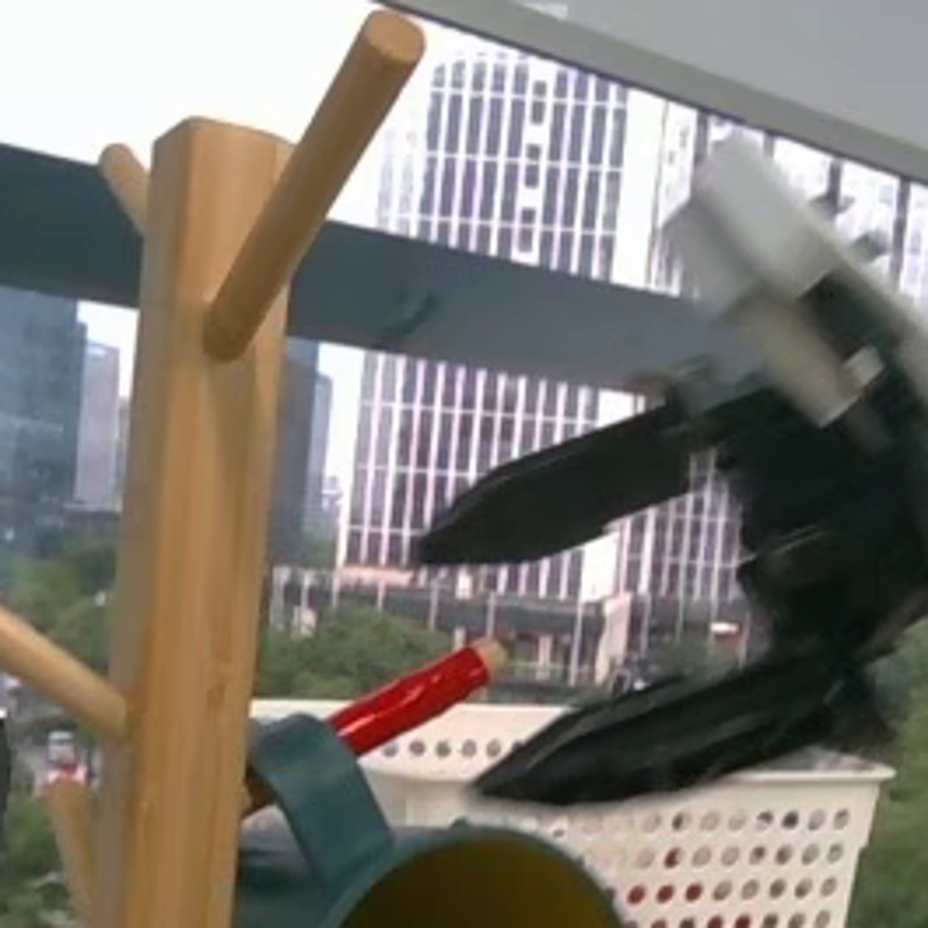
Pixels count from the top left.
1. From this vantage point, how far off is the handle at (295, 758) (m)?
0.24 metres.
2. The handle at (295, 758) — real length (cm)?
3 centimetres.
